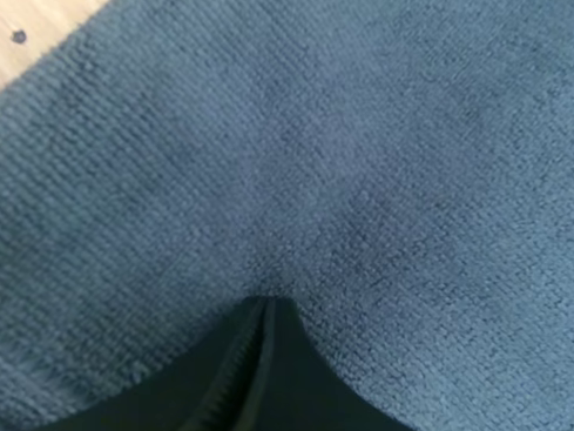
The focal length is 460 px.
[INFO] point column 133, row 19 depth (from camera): 11.0 cm
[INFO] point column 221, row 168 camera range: 11.7 cm
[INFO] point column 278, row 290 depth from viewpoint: 12.1 cm
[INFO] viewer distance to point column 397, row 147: 13.1 cm
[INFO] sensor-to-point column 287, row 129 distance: 12.1 cm
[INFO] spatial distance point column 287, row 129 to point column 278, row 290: 4.3 cm
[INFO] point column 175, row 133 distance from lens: 11.3 cm
